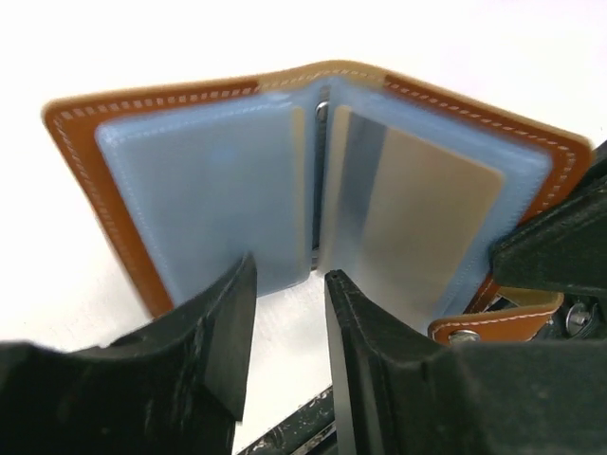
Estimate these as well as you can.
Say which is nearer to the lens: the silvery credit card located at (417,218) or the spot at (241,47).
I'd say the silvery credit card located at (417,218).
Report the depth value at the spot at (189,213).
Approximately 12.1 centimetres.
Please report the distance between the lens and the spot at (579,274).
Close to 10.1 centimetres.
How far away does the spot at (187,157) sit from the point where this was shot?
10.6 centimetres, roughly.
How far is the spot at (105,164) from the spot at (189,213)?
Roughly 2.9 centimetres.
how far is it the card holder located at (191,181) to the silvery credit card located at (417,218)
Approximately 7.5 centimetres.
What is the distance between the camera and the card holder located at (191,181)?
About 11.3 centimetres from the camera.
